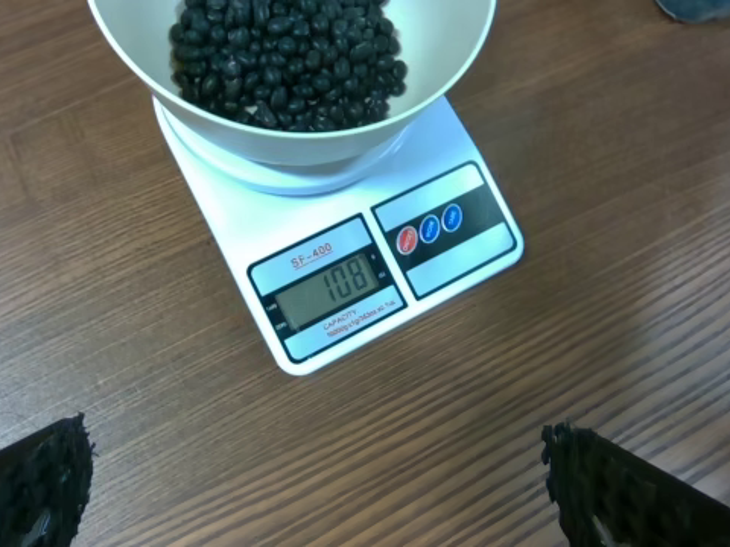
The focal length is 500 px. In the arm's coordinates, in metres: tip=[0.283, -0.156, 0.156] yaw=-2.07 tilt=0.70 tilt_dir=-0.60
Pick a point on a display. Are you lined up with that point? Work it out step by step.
Display: at (345, 281)
Where the gripper would land if it went straight down: (303, 414)
Gap right in the image ~ 0.020 m
Gap up in the image ~ 0.067 m
Image right, in the arm's axes = (cos(yaw), sin(yaw)) = (cos(-2.07), sin(-2.07)) = (-0.479, -0.878)
Image up, in the arm's axes = (-sin(yaw), cos(yaw)) = (0.878, -0.479)
Move = gap right * image right + gap up * image up = 0.020 * (-0.479, -0.878) + 0.067 * (0.878, -0.479) = (0.049, -0.050) m
Goal = tip + move = (0.283, -0.156) + (0.049, -0.050) = (0.332, -0.206) m
Length of the move = sqrt(0.049**2 + (-0.050)**2) = 0.070 m
Lined up (within 0.02 m)? 0.070 >= 0.02, so no
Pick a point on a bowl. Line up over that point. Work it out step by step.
Bowl: at (443, 28)
Where the gripper would land if it went straight down: (303, 414)
Gap right in the image ~ 0.060 m
Gap up in the image ~ 0.182 m
Image right, in the arm's axes = (cos(yaw), sin(yaw)) = (cos(-2.07), sin(-2.07)) = (-0.479, -0.878)
Image up, in the arm's axes = (-sin(yaw), cos(yaw)) = (0.878, -0.479)
Move = gap right * image right + gap up * image up = 0.060 * (-0.479, -0.878) + 0.182 * (0.878, -0.479) = (0.131, -0.140) m
Goal = tip + move = (0.283, -0.156) + (0.131, -0.140) = (0.414, -0.296) m
Length of the move = sqrt(0.131**2 + (-0.140)**2) = 0.192 m
Lined up already (within 0.02 m)? 0.192 >= 0.02, so no
